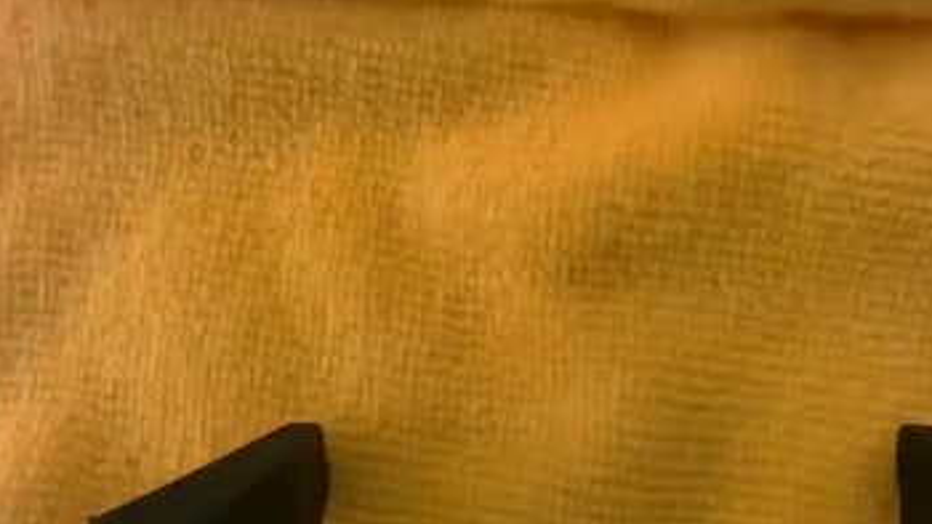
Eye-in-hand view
> In the camera on the hand, the towel @ [571, 227] is how much up or down from the gripper center line? Write numbers in words.
One inch up.
